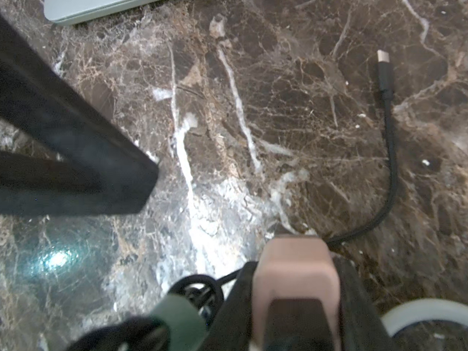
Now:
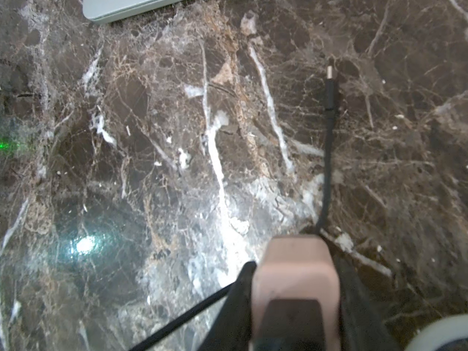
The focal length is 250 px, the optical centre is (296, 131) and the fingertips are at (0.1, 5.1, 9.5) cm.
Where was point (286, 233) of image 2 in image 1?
[255, 232]
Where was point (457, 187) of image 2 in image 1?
[413, 181]
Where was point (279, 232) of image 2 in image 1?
[247, 231]
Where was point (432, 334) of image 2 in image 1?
[392, 320]
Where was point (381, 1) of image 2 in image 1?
[344, 6]
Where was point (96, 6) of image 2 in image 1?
[57, 7]
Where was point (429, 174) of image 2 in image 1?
[389, 169]
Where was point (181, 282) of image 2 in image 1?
[149, 287]
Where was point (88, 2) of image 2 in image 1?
[49, 3]
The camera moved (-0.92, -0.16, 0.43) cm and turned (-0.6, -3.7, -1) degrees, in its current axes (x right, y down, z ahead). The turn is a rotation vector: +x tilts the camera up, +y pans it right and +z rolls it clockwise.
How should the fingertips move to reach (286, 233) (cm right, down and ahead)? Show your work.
Same point in image 1: (255, 232)
Lens distortion: small
With the camera's turn undone = (255, 232) rotated by (0.6, 3.7, 1) degrees = (270, 228)
Shift in x = 270 - 286 = -16 px
Pixels from centre = 270 - 296 = -26 px
Depth = (focal length * move right - pixels from centre * move ahead) / shift = (250 * (-0.92) - (-26) * 0.43) / (-16) = (-230 - (-11.18)) / (-16) = -218.82 / (-16) = 13.7 cm
Right of the camera ≈ -0.6 cm
Down from the camera ≈ 5.3 cm
From the fingertips = (right, down, depth) - fingertips = (-0.6, 5.3, 13.7) - (0.1, 5.1, 9.5) = (-0.7, 0.2, 4.2) cm
Between the fingers? no
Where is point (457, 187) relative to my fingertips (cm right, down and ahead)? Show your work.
Same point in image 1: (413, 181)
Lens distortion: small
With the camera's turn undone = (413, 181) rotated by (0.6, 3.7, 1) degrees = (432, 182)
Shift in x = 432 - 457 = -25 px
Pixels from centre = 432 - 296 = 136 px
Depth = (focal length * move right - pixels from centre * move ahead) / shift = (250 * (-0.92) - 136 * 0.43) / (-25) = (-230 - 58.48) / (-25) = -288.48 / (-25) = 11.5 cm
Right of the camera ≈ 7.4 cm
Down from the camera ≈ 2.4 cm
From the fingertips = (right, down, depth) - fingertips = (7.4, 2.4, 11.5) - (0.1, 5.1, 9.5) = (7.3, -2.7, 2.0) cm
Between the fingers? no
